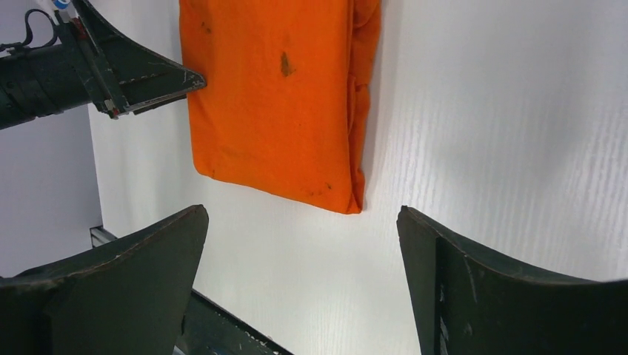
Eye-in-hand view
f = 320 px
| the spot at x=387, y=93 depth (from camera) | 24.2 cm |
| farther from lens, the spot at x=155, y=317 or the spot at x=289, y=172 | the spot at x=289, y=172 |
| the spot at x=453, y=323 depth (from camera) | 8.7 cm |
